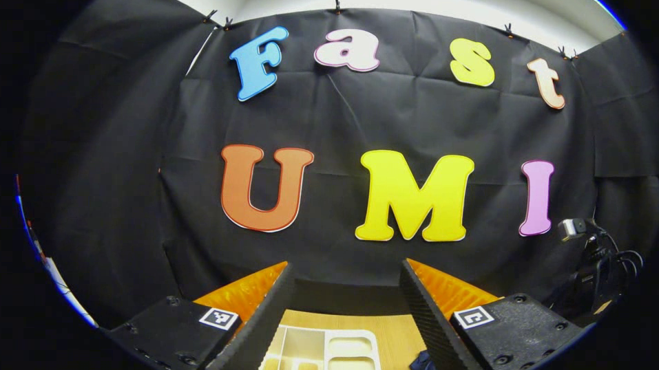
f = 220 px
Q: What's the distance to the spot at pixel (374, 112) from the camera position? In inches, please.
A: 20.9in
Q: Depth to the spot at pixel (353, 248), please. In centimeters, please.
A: 54.8cm
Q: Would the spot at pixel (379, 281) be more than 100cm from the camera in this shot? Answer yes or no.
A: No
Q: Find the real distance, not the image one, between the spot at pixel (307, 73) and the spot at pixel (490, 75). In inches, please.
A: 23.4in
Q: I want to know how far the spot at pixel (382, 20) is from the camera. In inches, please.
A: 20.8in
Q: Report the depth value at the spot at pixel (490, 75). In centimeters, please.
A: 47.6cm
